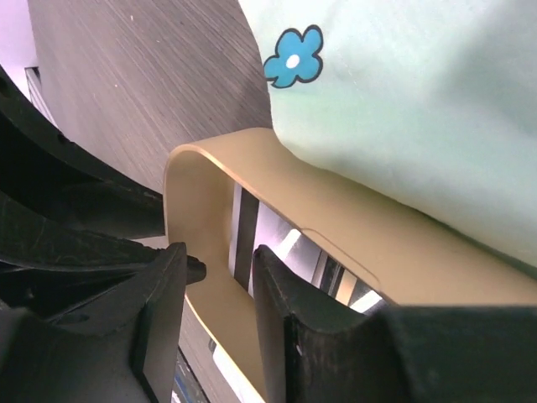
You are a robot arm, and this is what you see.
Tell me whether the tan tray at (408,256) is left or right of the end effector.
With the gripper as reference, the tan tray at (408,256) sits to the right.
